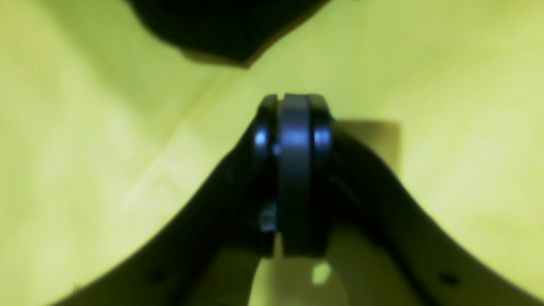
How far is pixel <411, 212> from where the picture was taken? Report lengths in centimetres.

approx. 7.4 cm

Estimate the camera's range to pixel <533, 274>. Report lengths in centimetres.

approx. 13.3 cm

Checking: how far is pixel <398, 49> from pixel <429, 15>? Report lengths in centimetres.

approx. 1.5 cm

Pixel <121, 138> is how far from the camera? Report lengths in centimetres.

approx. 14.9 cm

